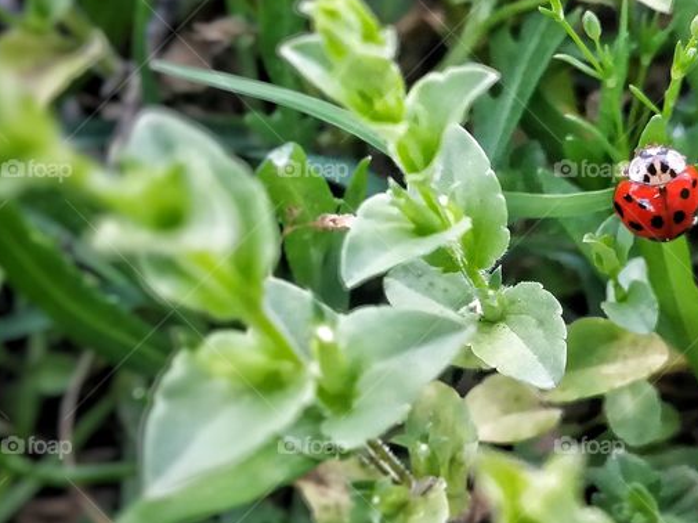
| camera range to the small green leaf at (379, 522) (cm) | 9 |
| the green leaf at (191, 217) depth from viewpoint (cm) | 7 |
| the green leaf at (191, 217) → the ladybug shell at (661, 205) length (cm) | 3 |
